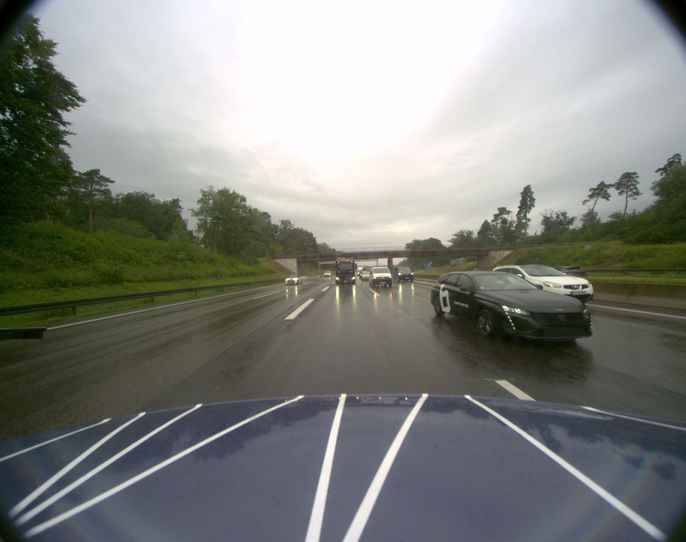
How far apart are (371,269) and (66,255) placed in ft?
77.3

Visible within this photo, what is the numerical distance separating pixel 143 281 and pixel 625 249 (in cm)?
6082

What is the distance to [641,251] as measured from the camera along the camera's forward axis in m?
30.8

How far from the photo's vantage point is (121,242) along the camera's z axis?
21029mm

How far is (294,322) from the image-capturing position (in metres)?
8.00

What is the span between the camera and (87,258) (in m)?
16.3

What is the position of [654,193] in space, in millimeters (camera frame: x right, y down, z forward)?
(48889, -12546, 37953)

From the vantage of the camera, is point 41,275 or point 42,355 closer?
point 42,355

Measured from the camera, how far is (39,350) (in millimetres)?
5790

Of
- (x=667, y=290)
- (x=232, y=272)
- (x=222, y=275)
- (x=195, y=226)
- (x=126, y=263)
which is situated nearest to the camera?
(x=667, y=290)

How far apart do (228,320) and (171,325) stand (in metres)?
1.74

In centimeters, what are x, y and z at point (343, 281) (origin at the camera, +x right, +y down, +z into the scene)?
(-4, 93, 2982)

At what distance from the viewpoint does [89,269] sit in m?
15.6

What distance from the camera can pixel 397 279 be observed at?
3294 cm

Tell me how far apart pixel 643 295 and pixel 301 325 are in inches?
468

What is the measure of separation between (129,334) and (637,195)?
365ft

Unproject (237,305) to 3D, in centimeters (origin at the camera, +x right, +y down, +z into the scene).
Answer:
(-569, 171, 1286)

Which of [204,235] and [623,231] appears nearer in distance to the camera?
[204,235]

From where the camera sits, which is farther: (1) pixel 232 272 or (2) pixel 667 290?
(1) pixel 232 272

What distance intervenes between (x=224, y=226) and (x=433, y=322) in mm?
42596

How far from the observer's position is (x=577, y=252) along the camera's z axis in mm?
41760

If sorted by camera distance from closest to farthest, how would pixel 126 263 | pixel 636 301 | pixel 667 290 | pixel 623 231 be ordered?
pixel 667 290 < pixel 636 301 < pixel 126 263 < pixel 623 231

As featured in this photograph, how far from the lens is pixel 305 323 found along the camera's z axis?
7.92m
